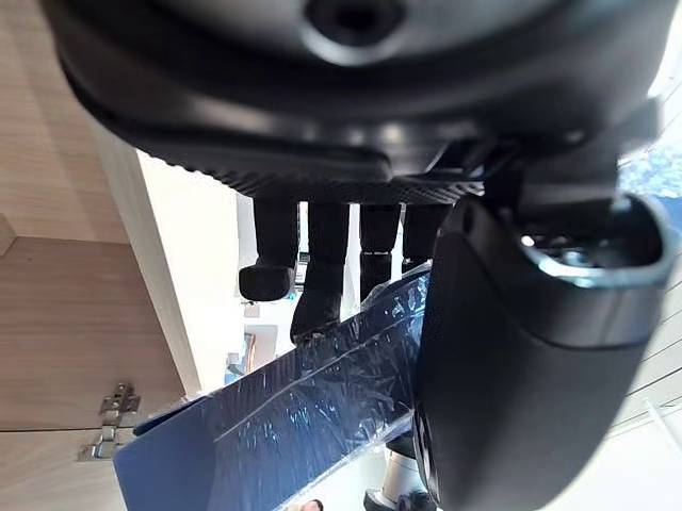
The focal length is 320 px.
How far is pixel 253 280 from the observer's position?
13.2cm

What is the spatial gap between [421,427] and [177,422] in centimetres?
7.1

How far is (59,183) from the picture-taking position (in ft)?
1.657

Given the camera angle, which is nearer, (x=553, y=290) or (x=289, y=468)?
(x=553, y=290)

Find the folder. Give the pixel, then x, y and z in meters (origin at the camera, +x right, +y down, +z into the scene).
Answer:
(308,414), at (-0.013, 0.043, 0.095)

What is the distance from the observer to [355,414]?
95 mm

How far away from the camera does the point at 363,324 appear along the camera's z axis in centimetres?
10.5

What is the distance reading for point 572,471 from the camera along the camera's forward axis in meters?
0.055

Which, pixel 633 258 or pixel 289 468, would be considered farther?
pixel 289 468

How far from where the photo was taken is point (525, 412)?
49mm

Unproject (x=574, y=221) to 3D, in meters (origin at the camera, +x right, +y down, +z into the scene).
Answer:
(0.034, -0.008, 0.049)

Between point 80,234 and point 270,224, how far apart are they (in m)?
0.651

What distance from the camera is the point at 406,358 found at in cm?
9.8

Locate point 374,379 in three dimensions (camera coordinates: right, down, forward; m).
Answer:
(0.007, 0.033, 0.098)

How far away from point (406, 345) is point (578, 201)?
0.211ft

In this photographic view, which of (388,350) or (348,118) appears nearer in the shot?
(348,118)

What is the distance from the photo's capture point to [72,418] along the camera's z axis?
1.399 ft
